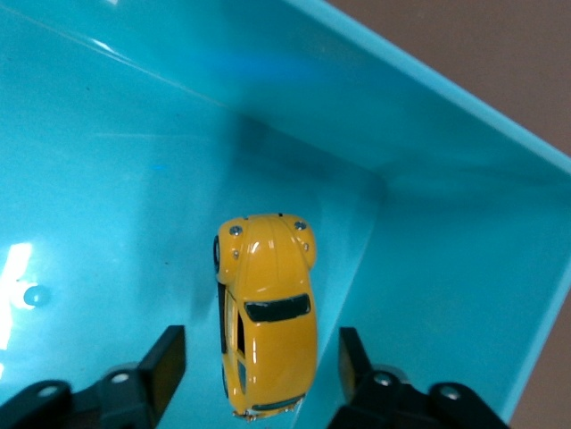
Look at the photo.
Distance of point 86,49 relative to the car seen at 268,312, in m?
Approx. 0.134 m
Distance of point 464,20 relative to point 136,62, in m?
Approx. 0.178 m
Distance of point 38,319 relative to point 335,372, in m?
Approx. 0.152 m
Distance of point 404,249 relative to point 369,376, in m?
Approx. 0.081 m
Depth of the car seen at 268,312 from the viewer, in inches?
Approx. 6.0 in
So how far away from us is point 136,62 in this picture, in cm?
Approx. 14.5 cm
